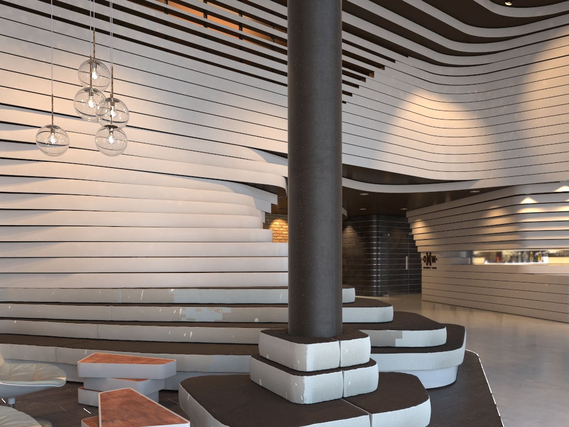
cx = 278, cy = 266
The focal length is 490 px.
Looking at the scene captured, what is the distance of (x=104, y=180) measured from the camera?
585 centimetres

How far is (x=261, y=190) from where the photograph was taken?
25.5 feet

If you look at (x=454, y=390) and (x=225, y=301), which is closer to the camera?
(x=454, y=390)

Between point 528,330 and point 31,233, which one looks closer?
point 31,233

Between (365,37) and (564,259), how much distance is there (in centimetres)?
621

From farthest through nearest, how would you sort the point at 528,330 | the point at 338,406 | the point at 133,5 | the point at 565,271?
the point at 565,271, the point at 528,330, the point at 133,5, the point at 338,406

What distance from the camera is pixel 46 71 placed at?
5434mm

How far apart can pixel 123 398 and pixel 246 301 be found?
2.47 m

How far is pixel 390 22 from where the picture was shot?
866 cm

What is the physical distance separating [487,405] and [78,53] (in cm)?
565

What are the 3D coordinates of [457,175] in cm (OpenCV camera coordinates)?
(375, -191, 1027)

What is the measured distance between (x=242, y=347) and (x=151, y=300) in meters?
1.34

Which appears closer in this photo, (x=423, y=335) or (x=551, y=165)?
(x=423, y=335)

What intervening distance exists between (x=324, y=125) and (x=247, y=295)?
2.57m

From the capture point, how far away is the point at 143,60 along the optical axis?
615cm

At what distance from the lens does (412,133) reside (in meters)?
9.70

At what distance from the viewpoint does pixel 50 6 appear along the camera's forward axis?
545 cm

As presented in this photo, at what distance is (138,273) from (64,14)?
120 inches

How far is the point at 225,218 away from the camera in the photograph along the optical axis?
20.4 feet

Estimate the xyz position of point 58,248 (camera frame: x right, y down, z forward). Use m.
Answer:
(-2.53, -0.21, 5.62)

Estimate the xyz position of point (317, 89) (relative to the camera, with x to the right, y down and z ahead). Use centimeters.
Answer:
(25, -116, 321)

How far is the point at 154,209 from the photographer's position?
6.05 metres

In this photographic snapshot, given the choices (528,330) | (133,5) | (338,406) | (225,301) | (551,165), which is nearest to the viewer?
(338,406)
